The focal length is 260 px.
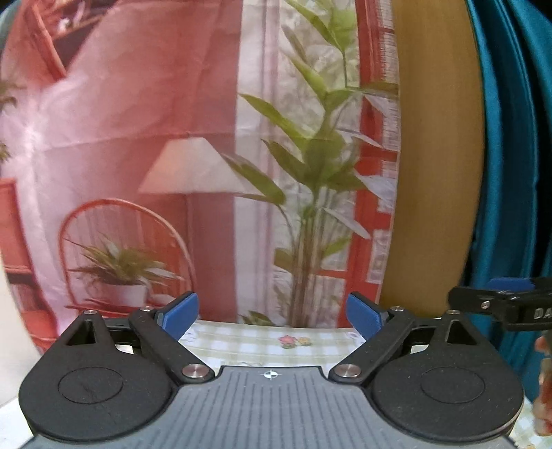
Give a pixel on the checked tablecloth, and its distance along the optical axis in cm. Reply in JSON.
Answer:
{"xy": [255, 342], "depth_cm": 58.3}

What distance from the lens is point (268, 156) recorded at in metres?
0.505

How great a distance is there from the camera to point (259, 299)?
0.619m

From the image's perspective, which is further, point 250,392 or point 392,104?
point 392,104

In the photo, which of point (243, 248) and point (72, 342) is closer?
point (72, 342)

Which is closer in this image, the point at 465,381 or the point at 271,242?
the point at 465,381

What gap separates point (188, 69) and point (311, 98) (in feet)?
0.879

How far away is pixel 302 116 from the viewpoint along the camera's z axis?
1.559 ft

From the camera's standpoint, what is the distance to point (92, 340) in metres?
0.076

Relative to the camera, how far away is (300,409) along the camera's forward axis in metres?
0.048

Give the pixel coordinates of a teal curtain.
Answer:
(511, 155)

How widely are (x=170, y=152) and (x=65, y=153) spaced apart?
317 millimetres

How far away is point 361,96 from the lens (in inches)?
18.09

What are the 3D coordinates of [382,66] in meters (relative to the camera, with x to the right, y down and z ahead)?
(0.235, -0.367, 0.439)

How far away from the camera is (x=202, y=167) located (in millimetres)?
516

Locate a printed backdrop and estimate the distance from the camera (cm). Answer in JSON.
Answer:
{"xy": [207, 155], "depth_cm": 50.7}

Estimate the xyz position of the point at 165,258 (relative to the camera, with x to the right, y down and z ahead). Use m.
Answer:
(-0.266, 0.057, 0.583)

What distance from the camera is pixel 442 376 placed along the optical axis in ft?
0.161

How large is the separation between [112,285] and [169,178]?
1.137ft

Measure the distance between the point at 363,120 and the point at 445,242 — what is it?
372 millimetres
